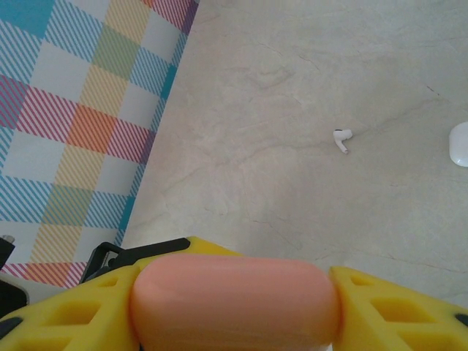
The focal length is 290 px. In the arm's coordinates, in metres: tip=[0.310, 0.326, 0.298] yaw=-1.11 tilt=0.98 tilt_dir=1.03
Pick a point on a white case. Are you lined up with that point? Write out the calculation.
White case: pixel (460, 143)
Where the gripper would land if it went straight down: (403, 273)
Gap right in the image ≈ 0.074 m
Gap up in the image ≈ 0.121 m
Image right, in the arm's axes = (cos(yaw), sin(yaw)) = (cos(-1.11), sin(-1.11)) = (0.445, -0.896)
Image up, in the arm's axes = (-sin(yaw), cos(yaw)) = (0.896, 0.445)
Move = gap right · image right + gap up · image up = 0.074 · (0.445, -0.896) + 0.121 · (0.896, 0.445) = (0.141, -0.012) m
Goal = tip + move = (0.310, 0.326) + (0.141, -0.012) = (0.451, 0.314) m
Length of the move = √(0.141² + (-0.012)²) = 0.142 m
Lined up (within 0.02 m)? 0.142 ≥ 0.02, so no
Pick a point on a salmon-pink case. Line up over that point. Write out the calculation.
Salmon-pink case: pixel (234, 311)
Where the gripper would land if it went straight down: (403, 273)
Gap right in the image ≈ 0.016 m, after correcting for the viewing angle (in raw pixels, the point is left of the landing spot)
Gap up in the image ≈ -0.006 m
Image right, in the arm's axes = (cos(yaw), sin(yaw)) = (cos(-1.11), sin(-1.11)) = (0.445, -0.896)
Image up, in the arm's axes = (-sin(yaw), cos(yaw)) = (0.896, 0.445)
Move = gap right · image right + gap up · image up = 0.016 · (0.445, -0.896) + (-0.006) · (0.896, 0.445) = (0.002, -0.017) m
Goal = tip + move = (0.310, 0.326) + (0.002, -0.017) = (0.312, 0.309) m
Length of the move = √(0.002² + (-0.017)²) = 0.017 m
Lined up before the move (within 0.02 m)? 0.017 < 0.02, so yes
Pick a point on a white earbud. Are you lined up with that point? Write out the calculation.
White earbud: pixel (341, 139)
Where the gripper would land if it went straight down: (403, 273)
Gap right in the image ≈ -0.040 m
Gap up in the image ≈ 0.164 m
Image right, in the arm's axes = (cos(yaw), sin(yaw)) = (cos(-1.11), sin(-1.11)) = (0.445, -0.896)
Image up, in the arm's axes = (-sin(yaw), cos(yaw)) = (0.896, 0.445)
Move = gap right · image right + gap up · image up = -0.040 · (0.445, -0.896) + 0.164 · (0.896, 0.445) = (0.129, 0.109) m
Goal = tip + move = (0.310, 0.326) + (0.129, 0.109) = (0.439, 0.435) m
Length of the move = √(0.129² + 0.109²) = 0.169 m
Lined up (within 0.02 m)? 0.169 ≥ 0.02, so no
